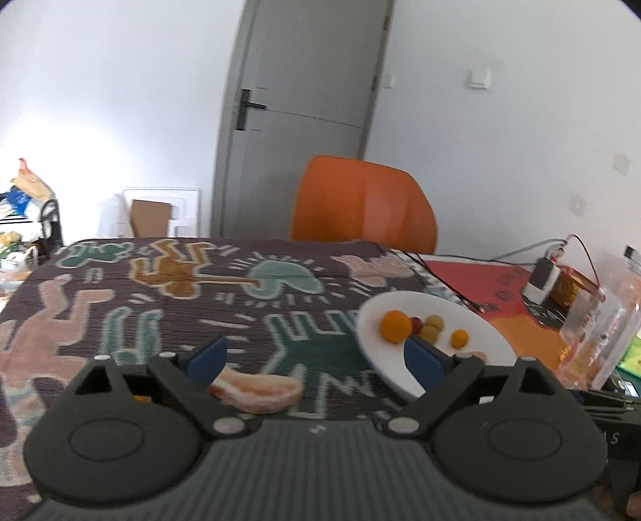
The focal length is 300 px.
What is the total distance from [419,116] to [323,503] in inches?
60.68

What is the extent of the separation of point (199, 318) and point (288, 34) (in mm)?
1661

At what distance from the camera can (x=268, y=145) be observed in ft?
5.141

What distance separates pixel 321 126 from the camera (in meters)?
1.607

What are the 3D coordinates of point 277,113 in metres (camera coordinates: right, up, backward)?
(-0.221, 0.860, -1.496)

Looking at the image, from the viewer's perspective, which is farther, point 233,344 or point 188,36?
point 188,36

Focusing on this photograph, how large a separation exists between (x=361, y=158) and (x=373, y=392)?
1729mm

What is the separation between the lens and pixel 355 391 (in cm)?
26.5

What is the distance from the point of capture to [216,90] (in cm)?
132.7

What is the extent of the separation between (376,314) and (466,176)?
96.9 cm

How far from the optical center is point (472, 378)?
0.076 metres

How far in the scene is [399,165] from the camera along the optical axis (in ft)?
4.763

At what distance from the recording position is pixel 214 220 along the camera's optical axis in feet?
5.438

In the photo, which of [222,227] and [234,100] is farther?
[222,227]

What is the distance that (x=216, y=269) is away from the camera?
1.342 ft

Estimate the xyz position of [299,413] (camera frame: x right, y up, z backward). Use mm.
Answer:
(-15, -124, -233)

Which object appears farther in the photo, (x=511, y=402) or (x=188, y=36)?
(x=188, y=36)

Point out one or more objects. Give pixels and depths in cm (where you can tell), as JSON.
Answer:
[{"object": "clear plastic bottle", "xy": [600, 320]}, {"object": "patterned tablecloth", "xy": [180, 304], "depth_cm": 32.8}, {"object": "orange chair", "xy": [361, 200], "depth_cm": 86.6}]
